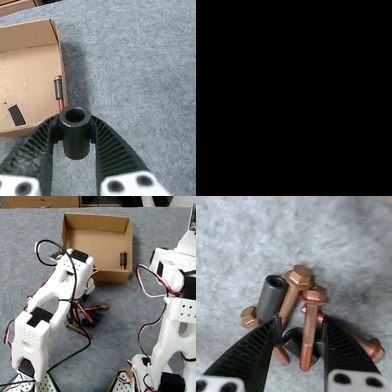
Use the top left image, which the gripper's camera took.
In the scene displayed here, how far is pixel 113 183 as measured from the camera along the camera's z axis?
80mm

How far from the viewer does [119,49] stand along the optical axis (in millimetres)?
362

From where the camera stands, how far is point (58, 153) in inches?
11.91

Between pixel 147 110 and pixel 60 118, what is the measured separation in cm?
22.7

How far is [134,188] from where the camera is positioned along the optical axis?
0.077 metres

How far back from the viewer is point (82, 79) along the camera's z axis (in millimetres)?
345

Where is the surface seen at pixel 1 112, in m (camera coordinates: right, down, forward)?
(-0.176, 0.027, 0.329)

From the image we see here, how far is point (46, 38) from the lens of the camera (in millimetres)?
348

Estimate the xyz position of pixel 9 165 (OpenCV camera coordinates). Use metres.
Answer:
(-0.041, 0.031, 0.085)

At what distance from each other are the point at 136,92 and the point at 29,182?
275 millimetres

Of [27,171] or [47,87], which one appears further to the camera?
[47,87]

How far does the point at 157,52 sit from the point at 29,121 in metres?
0.266

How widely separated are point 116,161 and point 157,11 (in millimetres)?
375

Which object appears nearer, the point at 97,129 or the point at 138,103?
the point at 97,129

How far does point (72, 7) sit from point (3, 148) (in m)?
0.312

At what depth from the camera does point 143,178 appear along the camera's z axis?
8.3cm

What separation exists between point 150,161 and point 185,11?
0.299 m

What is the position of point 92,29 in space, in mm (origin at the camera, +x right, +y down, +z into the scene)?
(-11, -140, 379)

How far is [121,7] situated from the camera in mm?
392

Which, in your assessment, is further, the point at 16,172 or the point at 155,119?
the point at 155,119

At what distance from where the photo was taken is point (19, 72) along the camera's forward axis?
0.350 meters

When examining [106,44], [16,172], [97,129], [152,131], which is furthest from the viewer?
[106,44]

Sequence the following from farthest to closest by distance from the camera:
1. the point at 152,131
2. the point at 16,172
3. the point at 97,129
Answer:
the point at 152,131
the point at 97,129
the point at 16,172
